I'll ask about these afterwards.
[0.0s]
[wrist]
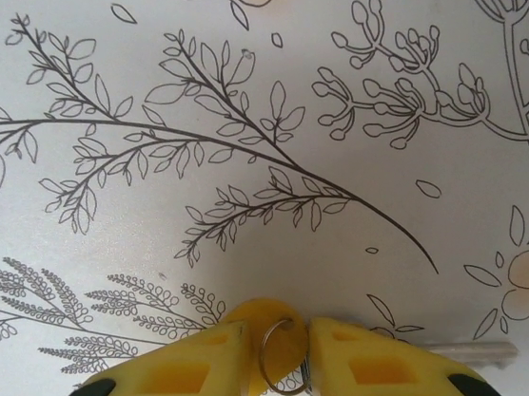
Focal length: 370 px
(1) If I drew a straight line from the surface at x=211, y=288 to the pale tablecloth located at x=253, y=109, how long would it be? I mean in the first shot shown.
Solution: 1.8 inches
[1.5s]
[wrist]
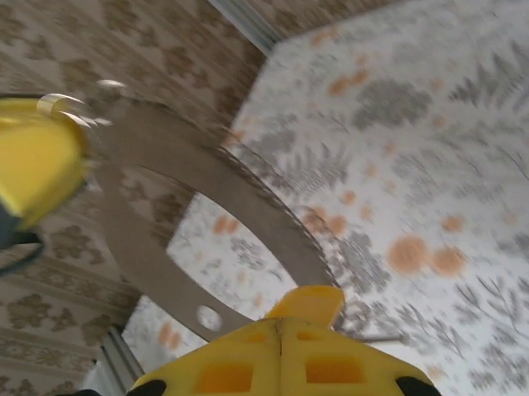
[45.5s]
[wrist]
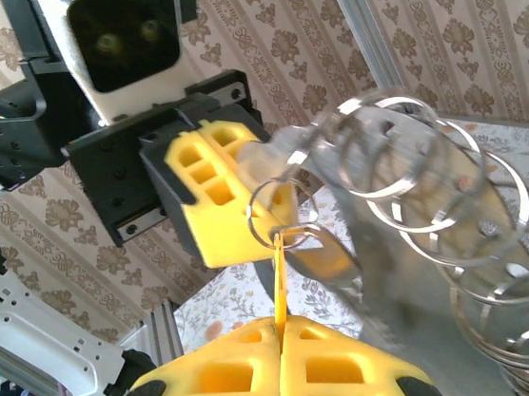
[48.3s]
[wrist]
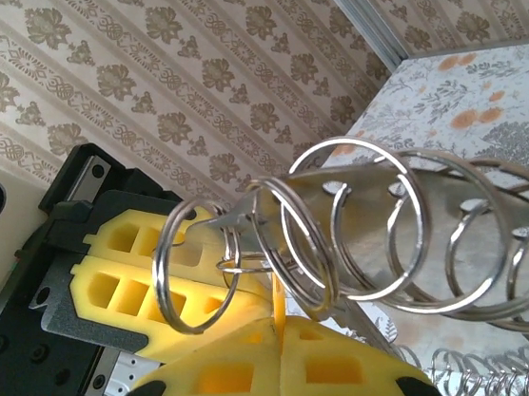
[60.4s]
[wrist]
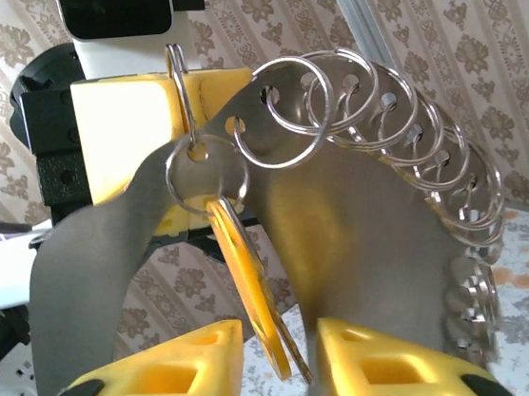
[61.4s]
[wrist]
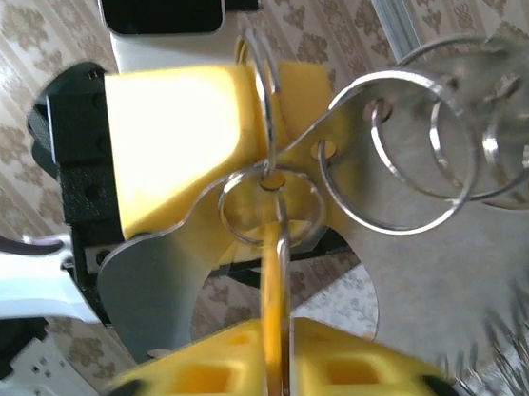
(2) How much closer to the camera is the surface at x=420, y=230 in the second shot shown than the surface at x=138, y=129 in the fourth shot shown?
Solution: 14.3 inches
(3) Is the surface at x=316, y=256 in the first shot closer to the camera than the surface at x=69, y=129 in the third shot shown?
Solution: yep
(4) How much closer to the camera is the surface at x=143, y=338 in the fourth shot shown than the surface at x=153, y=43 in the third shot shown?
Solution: 1.5 inches
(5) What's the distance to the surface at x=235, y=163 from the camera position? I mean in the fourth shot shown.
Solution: 32.3 inches
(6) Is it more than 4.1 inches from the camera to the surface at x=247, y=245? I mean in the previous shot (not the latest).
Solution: nope
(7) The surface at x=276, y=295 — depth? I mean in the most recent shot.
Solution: 3.0 inches
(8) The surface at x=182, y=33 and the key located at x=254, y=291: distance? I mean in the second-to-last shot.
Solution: 5.2 inches
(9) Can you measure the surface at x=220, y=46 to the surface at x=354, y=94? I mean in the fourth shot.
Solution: 13.3 inches
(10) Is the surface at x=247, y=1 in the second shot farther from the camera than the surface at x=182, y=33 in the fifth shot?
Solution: yep
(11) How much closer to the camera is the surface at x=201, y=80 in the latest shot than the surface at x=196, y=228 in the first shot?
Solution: 1.1 inches
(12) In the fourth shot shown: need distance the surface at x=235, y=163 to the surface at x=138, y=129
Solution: 8.3 inches
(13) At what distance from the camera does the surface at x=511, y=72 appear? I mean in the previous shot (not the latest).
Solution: 22.3 inches
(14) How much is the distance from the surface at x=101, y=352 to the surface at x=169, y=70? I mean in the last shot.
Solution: 33.1 inches
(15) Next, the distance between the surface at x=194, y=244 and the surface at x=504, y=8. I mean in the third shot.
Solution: 25.2 inches
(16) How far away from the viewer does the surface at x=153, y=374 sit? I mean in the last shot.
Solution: 2.6 inches
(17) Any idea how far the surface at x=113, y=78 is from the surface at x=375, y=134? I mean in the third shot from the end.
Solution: 20.4 inches
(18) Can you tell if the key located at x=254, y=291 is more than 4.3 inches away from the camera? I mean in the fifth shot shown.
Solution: nope
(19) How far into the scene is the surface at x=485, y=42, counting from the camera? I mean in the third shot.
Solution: 24.4 inches
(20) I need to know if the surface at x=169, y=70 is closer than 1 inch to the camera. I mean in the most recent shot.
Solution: nope
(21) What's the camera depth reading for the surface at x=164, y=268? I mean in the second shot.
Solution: 6.8 inches
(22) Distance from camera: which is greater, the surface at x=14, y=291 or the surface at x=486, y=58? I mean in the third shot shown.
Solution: the surface at x=486, y=58
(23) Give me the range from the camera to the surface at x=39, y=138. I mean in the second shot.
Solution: 5.6 inches
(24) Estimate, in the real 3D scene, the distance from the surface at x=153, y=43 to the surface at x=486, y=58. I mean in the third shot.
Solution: 26.8 inches
